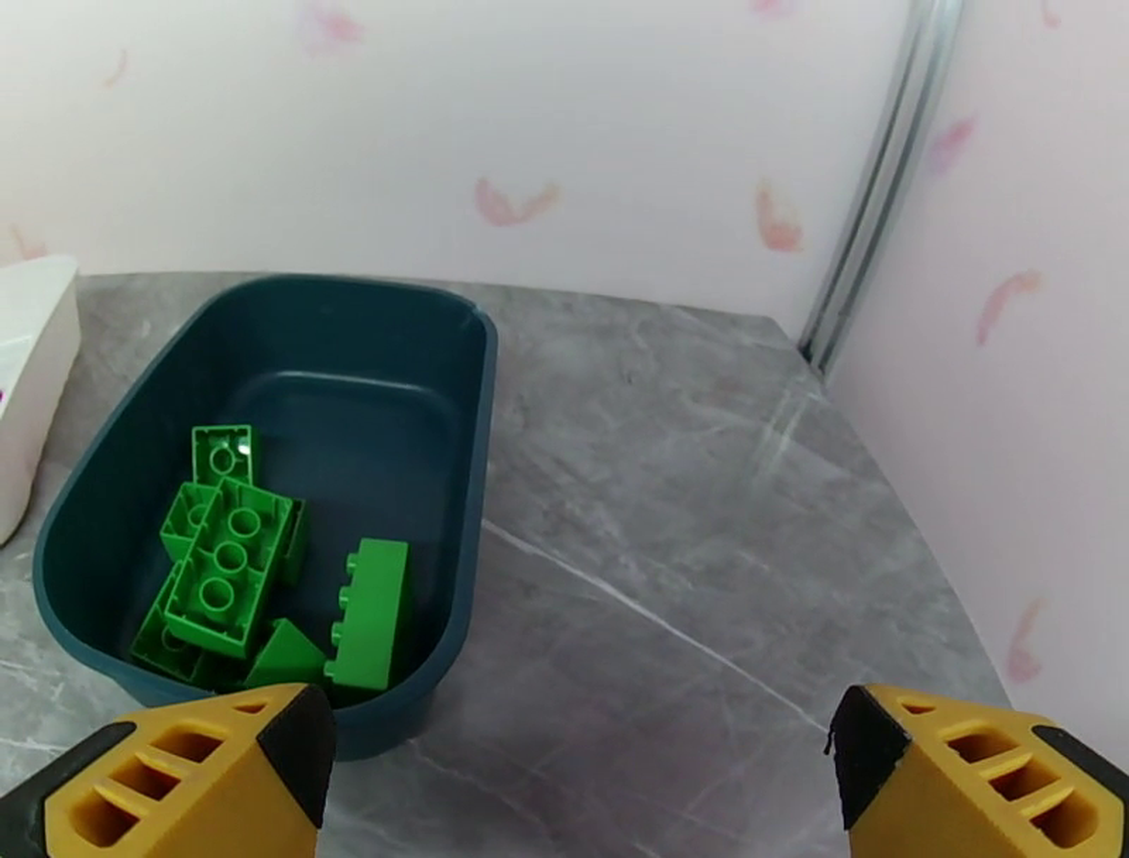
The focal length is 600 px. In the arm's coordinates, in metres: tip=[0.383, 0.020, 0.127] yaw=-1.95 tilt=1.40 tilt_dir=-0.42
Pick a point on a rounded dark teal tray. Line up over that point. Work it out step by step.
Rounded dark teal tray: at (361, 380)
Where the gripper would land: (513, 854)
Gap right in the image: about -0.108 m
Gap up in the image: about 0.238 m
Image right, in the arm's axes = (cos(yaw), sin(yaw)) = (cos(-1.95), sin(-1.95)) = (-0.370, -0.929)
Image up, in the arm's axes = (-sin(yaw), cos(yaw)) = (0.929, -0.370)
Move = gap right * image right + gap up * image up = -0.108 * (-0.370, -0.929) + 0.238 * (0.929, -0.370) = (0.261, 0.012) m
Goal = tip + move = (0.383, 0.020) + (0.261, 0.012) = (0.644, 0.032) m
Distance to move = sqrt(0.261^2 + 0.012^2) = 0.261 m
Lined up already (within 0.02 m)? 0.261 >= 0.02, so no
